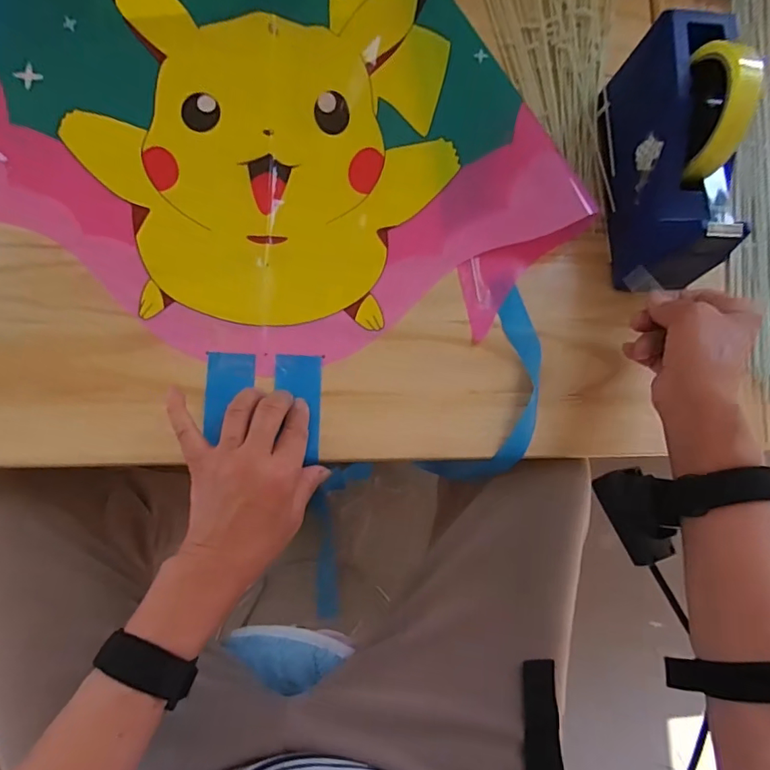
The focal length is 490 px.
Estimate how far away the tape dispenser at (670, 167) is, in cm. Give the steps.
Opposite edges: (689, 9), (662, 290)
True span ≈ 24.0 cm
Apparent span = sqrt((689 - 662)^2 + (290 - 9)^2) = 282 px
Distance from the camera = focal length * true span / apparent span = 490 * 24.0 / 282 = 41.7 cm
